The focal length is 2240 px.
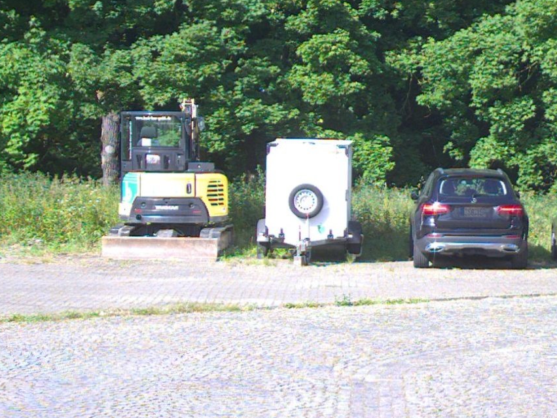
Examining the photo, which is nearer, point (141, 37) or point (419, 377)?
point (419, 377)

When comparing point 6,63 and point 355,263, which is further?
point 6,63

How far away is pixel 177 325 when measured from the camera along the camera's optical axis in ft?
79.6

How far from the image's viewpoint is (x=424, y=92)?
56869 mm

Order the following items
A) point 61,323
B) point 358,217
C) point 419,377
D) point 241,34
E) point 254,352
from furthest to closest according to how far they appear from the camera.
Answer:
point 241,34
point 358,217
point 61,323
point 254,352
point 419,377

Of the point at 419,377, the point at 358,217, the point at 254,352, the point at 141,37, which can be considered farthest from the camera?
the point at 141,37

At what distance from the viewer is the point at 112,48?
4946 cm

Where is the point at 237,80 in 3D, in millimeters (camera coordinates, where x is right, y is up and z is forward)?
(-897, 2772, 49080)

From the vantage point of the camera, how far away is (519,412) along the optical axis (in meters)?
15.4

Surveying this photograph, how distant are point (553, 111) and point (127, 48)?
9.56 m

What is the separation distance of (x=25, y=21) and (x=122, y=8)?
3100mm

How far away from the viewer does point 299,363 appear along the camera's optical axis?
1919 cm

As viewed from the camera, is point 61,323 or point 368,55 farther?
point 368,55

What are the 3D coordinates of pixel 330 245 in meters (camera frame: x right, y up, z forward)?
(0.86, -0.60, 37.06)

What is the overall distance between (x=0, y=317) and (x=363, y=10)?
25844 mm

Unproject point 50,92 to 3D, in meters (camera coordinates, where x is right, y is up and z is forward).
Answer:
(-4.91, 2.48, 48.56)

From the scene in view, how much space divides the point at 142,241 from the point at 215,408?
22652 millimetres

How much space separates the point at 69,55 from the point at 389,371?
1221 inches

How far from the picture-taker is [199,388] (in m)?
17.2

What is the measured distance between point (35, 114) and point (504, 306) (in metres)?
22.2

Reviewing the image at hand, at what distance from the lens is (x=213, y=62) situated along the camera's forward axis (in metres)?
47.9

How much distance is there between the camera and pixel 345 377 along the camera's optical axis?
59.8ft

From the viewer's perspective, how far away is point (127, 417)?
14990 millimetres
